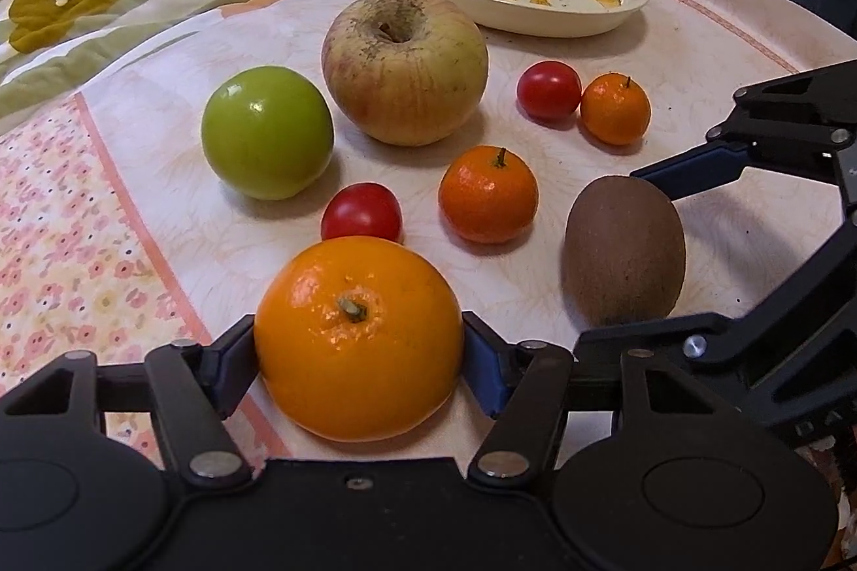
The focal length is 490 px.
If the true camera distance of the large orange at (359, 325) were mistakenly recorded as the distance of the green apple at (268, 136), would the recorded value for the green apple be too low or too high?
Answer:
too low
If a level laser beam moves upward across the image from its bottom, which of the green apple or the large orange at (359, 325) does it cross first?
Answer:
the large orange
Would a camera move just long enough to touch the large orange at (359, 325) be too short to touch the green apple?
Answer:
yes
